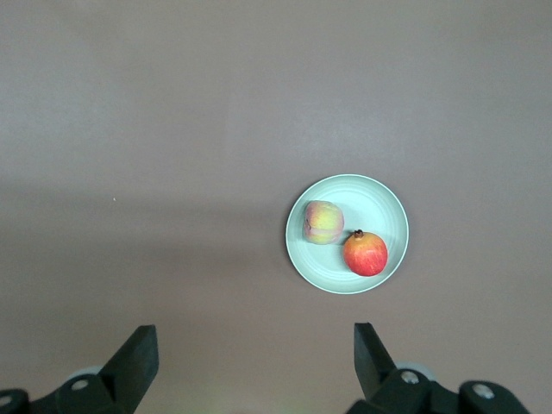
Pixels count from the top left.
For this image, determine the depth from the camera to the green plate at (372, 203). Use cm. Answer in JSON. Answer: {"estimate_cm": 62.9}
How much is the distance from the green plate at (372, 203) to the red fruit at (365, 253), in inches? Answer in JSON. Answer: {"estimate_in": 4.1}
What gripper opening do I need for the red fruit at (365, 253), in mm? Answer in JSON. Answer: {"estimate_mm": 78}
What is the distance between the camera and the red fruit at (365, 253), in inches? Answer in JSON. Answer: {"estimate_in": 22.8}
